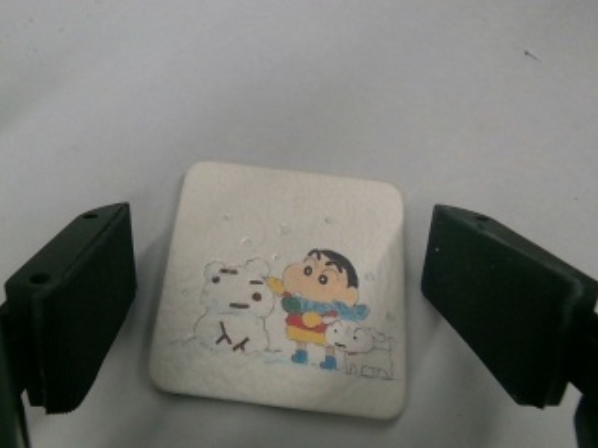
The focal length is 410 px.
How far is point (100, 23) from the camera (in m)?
0.13
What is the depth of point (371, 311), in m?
0.10
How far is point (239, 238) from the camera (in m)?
0.10
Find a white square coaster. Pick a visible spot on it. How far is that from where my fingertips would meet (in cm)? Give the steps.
Where the fingertips would meet: pixel (288, 253), depth ≈ 11.4 cm
White square coaster: pixel (279, 334), depth ≈ 9.7 cm
Forward = object depth - fingertip depth = 9.7 - 11.4 = -1.7 cm
Right of the fingertips ≈ -0.4 cm
Down from the fingertips ≈ 1.8 cm
Straight-line distance = √(forward² + right² + down²) = √((-1.7)² + (-0.4)² + 1.8²) = 2.5 cm
